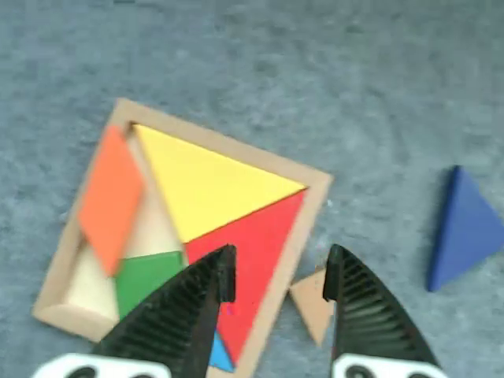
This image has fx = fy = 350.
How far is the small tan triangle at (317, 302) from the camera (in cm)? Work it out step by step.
True size ≈ 2.7 cm
Endpoints: (305, 278), (329, 325)
Size in the image = sqrt((329 - 305)^2 + (325 - 278)^2) = 53 px
Depth = focal length * true size / size in the image = 350 * 2.7 / 53 = 17.8 cm
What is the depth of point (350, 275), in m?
0.105
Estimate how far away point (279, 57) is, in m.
0.196
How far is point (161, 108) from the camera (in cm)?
19.8
